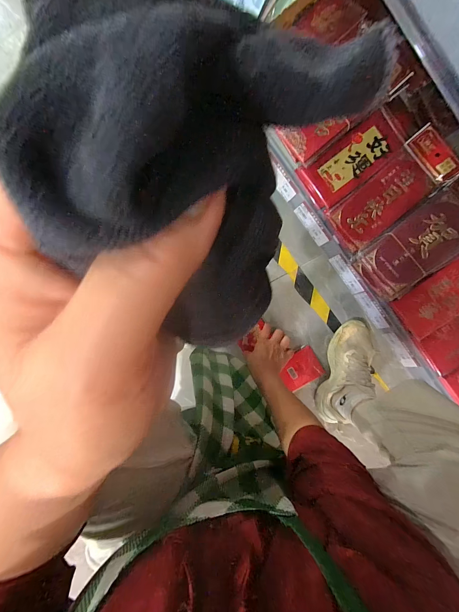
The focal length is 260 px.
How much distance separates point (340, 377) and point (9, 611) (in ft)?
1.97

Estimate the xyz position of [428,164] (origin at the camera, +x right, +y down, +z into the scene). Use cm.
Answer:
(34.5, -24.5, 44.8)

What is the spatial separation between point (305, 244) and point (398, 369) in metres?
0.42

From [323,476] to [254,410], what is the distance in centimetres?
27.5

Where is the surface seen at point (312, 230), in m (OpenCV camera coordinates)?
(0.170, -0.155, 0.531)

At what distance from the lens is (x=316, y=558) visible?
0.639ft

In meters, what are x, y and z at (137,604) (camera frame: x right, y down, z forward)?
(-0.058, 0.189, 0.163)

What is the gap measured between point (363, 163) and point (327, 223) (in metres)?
0.12

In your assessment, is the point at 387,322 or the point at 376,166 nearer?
the point at 376,166

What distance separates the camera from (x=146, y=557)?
0.19m

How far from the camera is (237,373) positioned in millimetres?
617

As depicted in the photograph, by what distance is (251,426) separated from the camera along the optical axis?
53.1cm

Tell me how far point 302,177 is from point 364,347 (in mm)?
410

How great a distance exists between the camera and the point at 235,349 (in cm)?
65.1

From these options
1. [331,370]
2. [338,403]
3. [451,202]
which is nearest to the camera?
[451,202]

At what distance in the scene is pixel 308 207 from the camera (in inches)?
20.04

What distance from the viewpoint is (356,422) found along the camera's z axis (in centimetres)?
52.0

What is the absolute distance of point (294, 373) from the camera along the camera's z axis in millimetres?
682

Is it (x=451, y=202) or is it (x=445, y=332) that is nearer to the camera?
(x=451, y=202)

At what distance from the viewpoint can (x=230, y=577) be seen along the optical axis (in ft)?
0.61

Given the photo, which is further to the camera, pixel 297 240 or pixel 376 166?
pixel 297 240

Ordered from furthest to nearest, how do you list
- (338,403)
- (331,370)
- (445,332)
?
(331,370) → (338,403) → (445,332)

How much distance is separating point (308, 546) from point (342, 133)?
1.849ft
